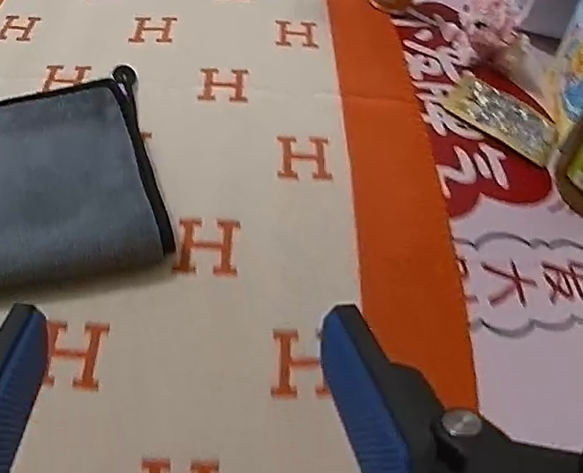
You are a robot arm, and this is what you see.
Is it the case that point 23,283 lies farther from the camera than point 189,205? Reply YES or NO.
NO

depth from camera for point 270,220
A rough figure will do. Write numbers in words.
four hundred millimetres

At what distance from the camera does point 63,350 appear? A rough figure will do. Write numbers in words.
three hundred eighteen millimetres

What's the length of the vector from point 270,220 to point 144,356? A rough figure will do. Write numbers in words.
one hundred thirty-six millimetres

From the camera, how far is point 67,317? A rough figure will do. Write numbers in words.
three hundred thirty-one millimetres

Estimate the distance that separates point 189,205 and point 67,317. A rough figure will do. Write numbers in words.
one hundred twenty-three millimetres

